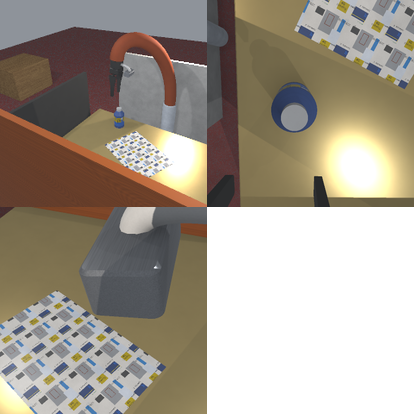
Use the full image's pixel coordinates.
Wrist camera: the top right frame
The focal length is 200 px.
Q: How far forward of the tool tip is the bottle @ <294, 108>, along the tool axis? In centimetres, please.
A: 7.2 centimetres
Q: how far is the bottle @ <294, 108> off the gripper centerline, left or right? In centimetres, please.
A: 1.3 centimetres to the right
